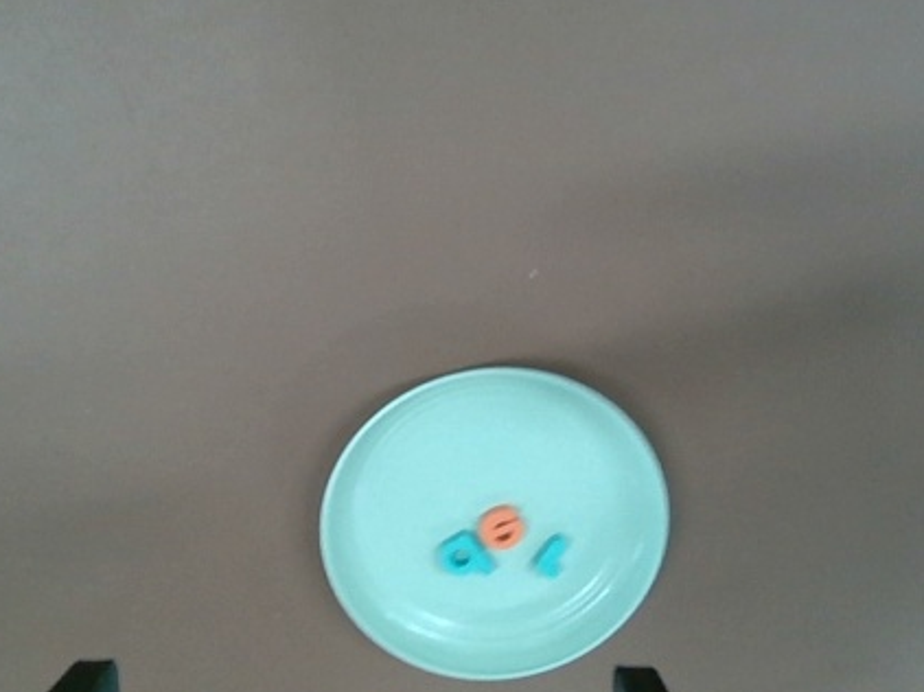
Q: What's the distance to the round mint-green plate at pixel x=520, y=439 from the camera position? Tell me briefly.
A: Depth: 49.1 cm.
Q: 30 cm of clearance, enough for the round mint-green plate at pixel x=520, y=439?
A: Yes
